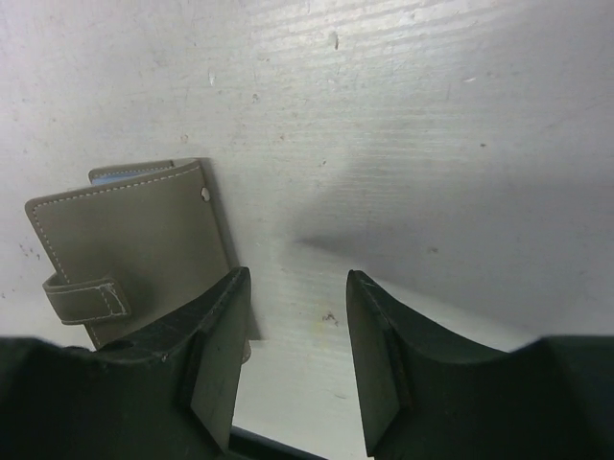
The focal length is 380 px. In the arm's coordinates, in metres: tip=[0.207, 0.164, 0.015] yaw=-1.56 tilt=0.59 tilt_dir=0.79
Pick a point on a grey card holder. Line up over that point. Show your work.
Grey card holder: at (130, 241)
Going straight down, the gripper lands at: (316, 255)
Gap right in the picture ≈ -0.074 m
Gap up in the picture ≈ 0.005 m
Picture right, in the arm's axes = (cos(yaw), sin(yaw)) = (cos(-1.56), sin(-1.56)) = (0.011, -1.000)
Picture up, in the arm's axes = (-sin(yaw), cos(yaw)) = (1.000, 0.011)
Move = gap right × picture right + gap up × picture up = -0.074 × (0.011, -1.000) + 0.005 × (1.000, 0.011) = (0.004, 0.074) m
Goal = tip + move = (0.207, 0.164) + (0.004, 0.074) = (0.211, 0.238) m
Length of the move = √(0.004² + 0.074²) = 0.074 m
Lined up before the move (within 0.02 m)? 0.074 ≥ 0.02, so no
